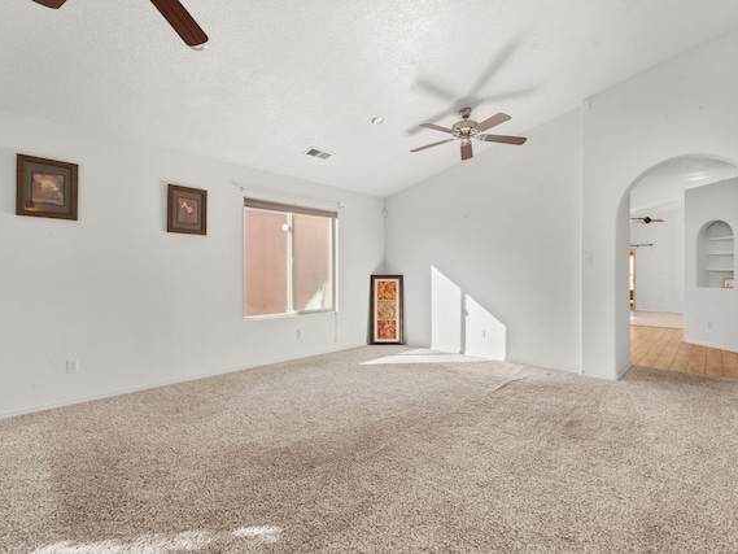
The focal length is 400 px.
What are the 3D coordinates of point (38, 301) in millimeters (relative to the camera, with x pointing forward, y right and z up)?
(3367, -2829, -210)

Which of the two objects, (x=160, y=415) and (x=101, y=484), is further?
(x=160, y=415)

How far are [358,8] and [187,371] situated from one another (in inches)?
151

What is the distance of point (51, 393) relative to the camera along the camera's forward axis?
3.44m

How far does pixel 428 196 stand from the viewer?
6.23 m

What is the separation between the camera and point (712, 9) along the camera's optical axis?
333 cm

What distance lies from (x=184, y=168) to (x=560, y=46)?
3.92 m

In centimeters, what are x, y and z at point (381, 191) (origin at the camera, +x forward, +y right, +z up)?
(648, 21, 140)

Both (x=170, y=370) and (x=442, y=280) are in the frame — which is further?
(x=442, y=280)

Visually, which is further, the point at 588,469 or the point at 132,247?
the point at 132,247

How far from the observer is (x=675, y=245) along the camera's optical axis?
1068 cm

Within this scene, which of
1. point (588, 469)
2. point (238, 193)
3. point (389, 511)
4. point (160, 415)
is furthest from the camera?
point (238, 193)

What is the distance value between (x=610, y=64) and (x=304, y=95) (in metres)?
3.03

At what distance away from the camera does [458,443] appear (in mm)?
2712

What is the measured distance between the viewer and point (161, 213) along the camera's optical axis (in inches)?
163

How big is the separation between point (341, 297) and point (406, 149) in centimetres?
238

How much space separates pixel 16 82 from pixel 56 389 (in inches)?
98.6

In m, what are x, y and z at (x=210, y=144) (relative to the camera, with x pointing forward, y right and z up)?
(4.22, -1.69, 1.42)

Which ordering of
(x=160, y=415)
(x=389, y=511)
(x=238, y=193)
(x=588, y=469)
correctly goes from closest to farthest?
1. (x=389, y=511)
2. (x=588, y=469)
3. (x=160, y=415)
4. (x=238, y=193)

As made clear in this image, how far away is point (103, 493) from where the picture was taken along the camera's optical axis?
6.83ft

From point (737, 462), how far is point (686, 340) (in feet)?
16.9

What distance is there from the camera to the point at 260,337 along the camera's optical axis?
16.5ft

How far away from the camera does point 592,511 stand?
1916 millimetres
